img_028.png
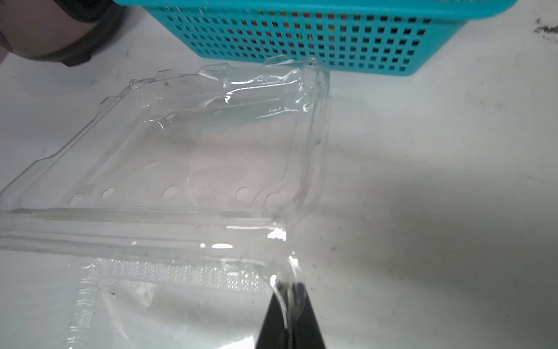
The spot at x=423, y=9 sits 14.9 centimetres from the camera.
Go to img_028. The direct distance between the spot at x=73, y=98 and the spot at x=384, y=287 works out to 45.0 centimetres.
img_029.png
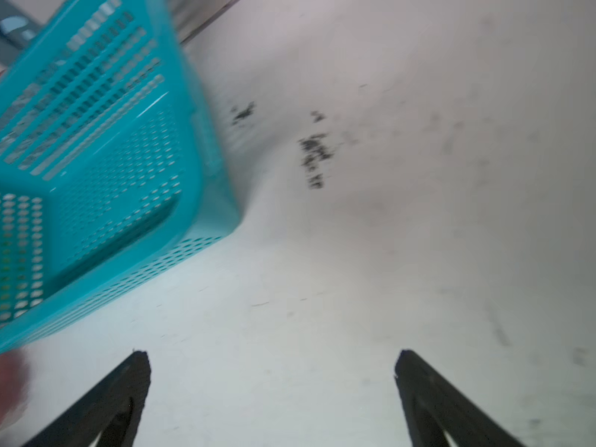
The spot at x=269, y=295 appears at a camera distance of 20.6 centimetres.
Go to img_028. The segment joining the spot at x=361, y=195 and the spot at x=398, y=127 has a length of 8.1 centimetres.
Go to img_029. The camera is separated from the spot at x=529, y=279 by 16.0 centimetres.
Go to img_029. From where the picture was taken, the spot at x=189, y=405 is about 21.0 centimetres away.
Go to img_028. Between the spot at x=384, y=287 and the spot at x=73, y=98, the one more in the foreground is the spot at x=384, y=287.
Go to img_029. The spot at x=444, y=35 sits 20.1 centimetres from the camera.
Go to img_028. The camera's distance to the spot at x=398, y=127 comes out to 23.5 centimetres.
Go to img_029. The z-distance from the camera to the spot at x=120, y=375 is 7.4 centimetres.
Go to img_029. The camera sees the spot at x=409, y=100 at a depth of 20.0 centimetres.
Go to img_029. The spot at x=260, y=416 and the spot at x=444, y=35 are 30.5 centimetres apart.
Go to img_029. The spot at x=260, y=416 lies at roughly 19.1 centimetres from the camera.
